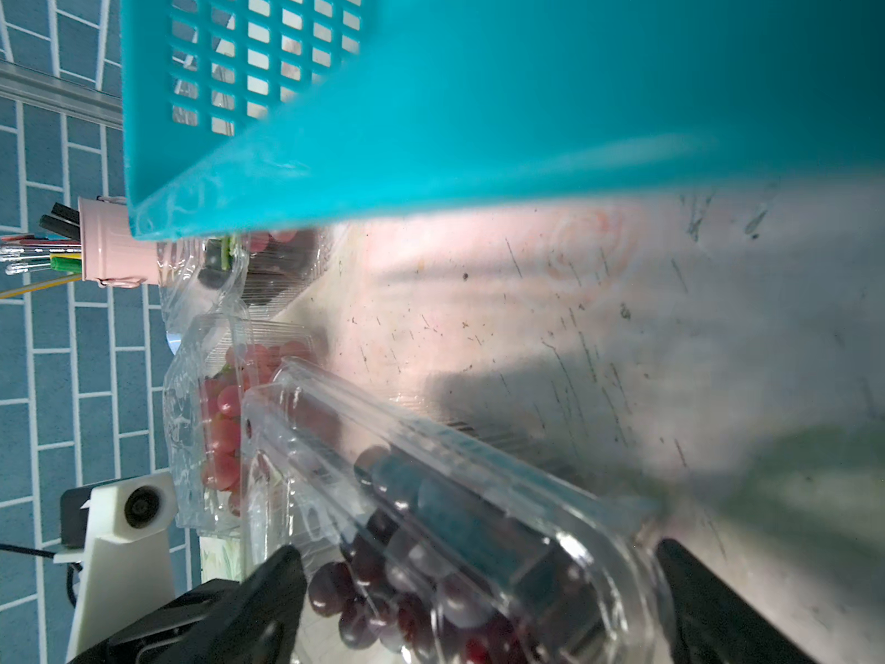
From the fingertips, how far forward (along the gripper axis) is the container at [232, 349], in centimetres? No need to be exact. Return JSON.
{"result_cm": 14}
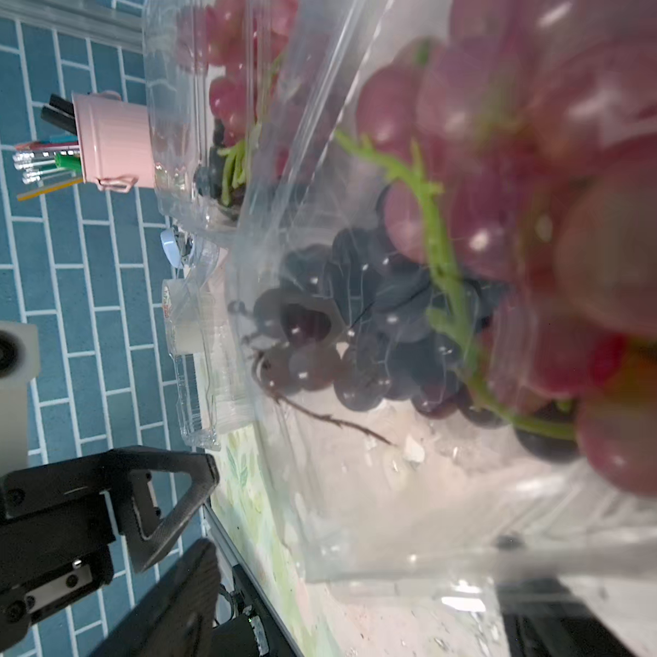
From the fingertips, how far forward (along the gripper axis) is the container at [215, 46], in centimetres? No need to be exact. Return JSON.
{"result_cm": 15}
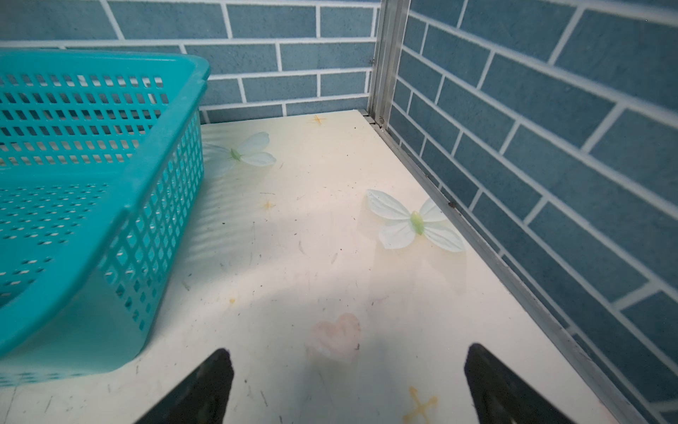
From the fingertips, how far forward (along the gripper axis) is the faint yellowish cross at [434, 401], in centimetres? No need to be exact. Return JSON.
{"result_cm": 3}
